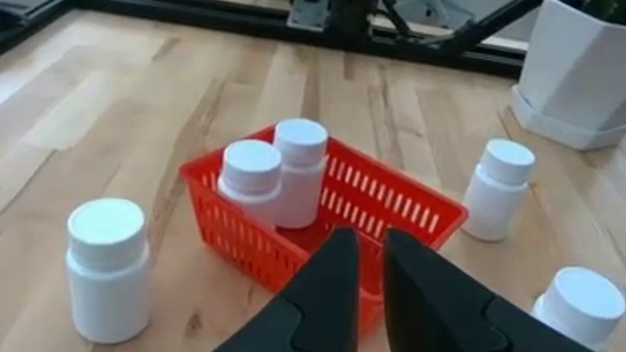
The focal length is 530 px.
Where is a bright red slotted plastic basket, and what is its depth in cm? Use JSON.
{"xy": [375, 200], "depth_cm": 37.0}
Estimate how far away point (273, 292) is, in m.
0.324
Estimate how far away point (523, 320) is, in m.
0.067
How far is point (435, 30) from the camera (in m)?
0.796
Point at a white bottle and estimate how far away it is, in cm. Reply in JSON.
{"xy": [109, 248], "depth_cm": 24.4}
